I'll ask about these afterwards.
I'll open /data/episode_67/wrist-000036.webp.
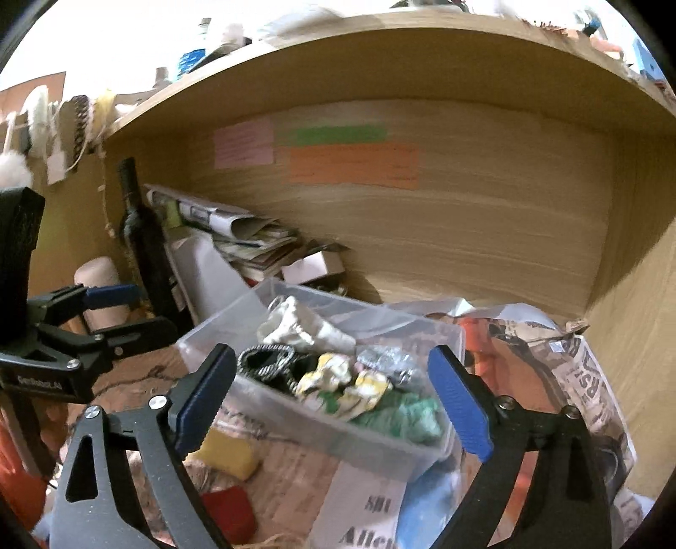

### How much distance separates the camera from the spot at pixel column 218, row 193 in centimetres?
48.2

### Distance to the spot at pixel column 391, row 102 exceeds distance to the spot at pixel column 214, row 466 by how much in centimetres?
12.4

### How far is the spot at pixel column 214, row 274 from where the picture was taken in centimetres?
35.7

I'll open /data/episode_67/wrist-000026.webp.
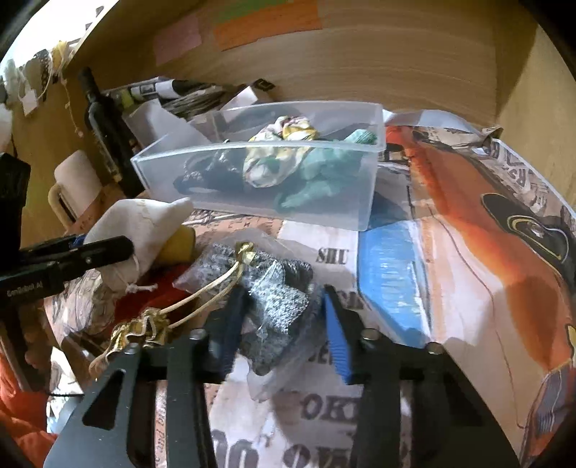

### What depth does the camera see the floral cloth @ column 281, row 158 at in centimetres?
14.8

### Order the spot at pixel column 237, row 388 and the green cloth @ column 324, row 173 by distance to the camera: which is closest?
spot at pixel column 237, row 388

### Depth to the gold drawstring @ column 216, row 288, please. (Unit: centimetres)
12.2

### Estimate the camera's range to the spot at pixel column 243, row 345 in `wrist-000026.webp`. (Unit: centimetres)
9.7

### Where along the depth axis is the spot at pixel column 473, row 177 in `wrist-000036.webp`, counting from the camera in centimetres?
29.8

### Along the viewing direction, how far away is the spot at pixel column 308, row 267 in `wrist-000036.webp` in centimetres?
37.7

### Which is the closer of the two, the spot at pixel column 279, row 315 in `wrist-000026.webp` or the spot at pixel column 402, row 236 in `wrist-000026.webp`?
spot at pixel column 279, row 315 in `wrist-000026.webp`

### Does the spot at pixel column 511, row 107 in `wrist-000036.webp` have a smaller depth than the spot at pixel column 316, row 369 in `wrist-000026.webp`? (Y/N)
N

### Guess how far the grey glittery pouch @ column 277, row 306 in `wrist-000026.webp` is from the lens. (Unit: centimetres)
10.0

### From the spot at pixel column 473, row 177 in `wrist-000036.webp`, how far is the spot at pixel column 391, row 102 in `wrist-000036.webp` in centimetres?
15.3

